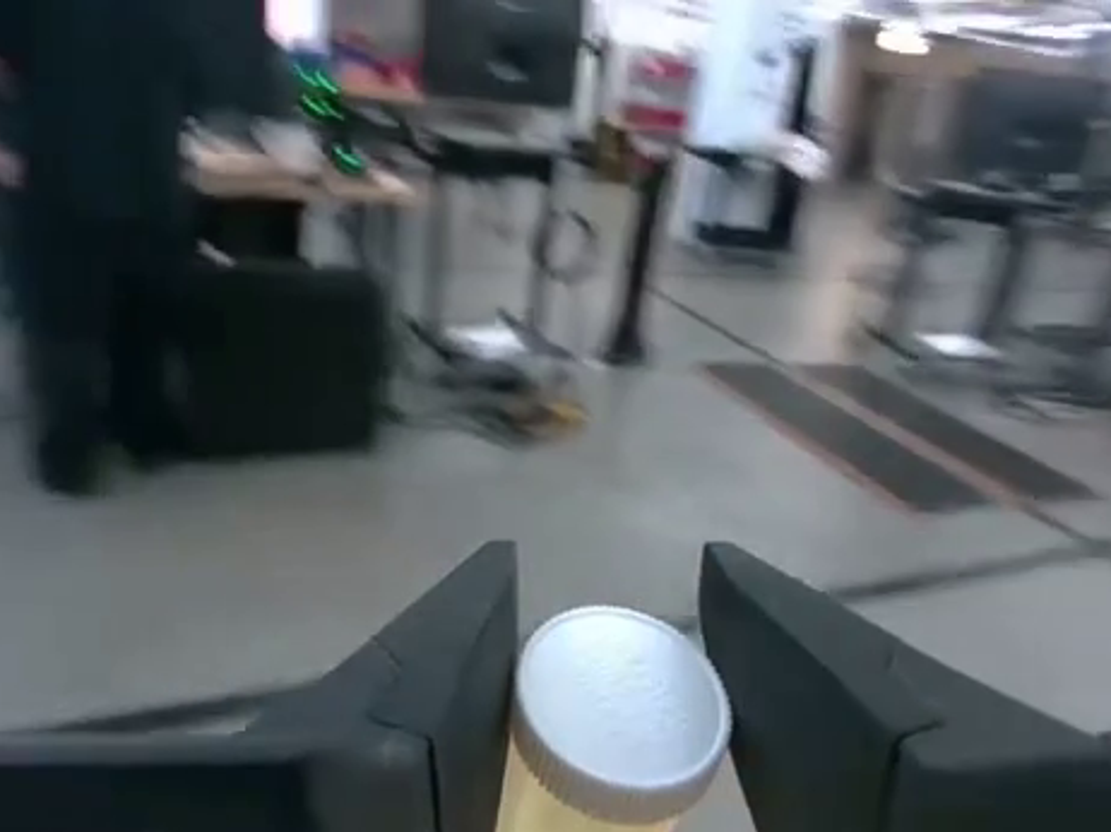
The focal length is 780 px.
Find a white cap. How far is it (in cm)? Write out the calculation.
Location: (621, 712)
Edge pixels: (521, 667), (717, 764)
Apparent size = √((717 - 521)² + (764 - 667)²) = 219 px
Actual size ≈ 2.5 cm
Distance = focal length · actual size / apparent size = 780 · 2.5 / 219 = 8.9 cm
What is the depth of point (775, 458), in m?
2.923
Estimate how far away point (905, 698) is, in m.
0.063
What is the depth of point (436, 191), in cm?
304.3
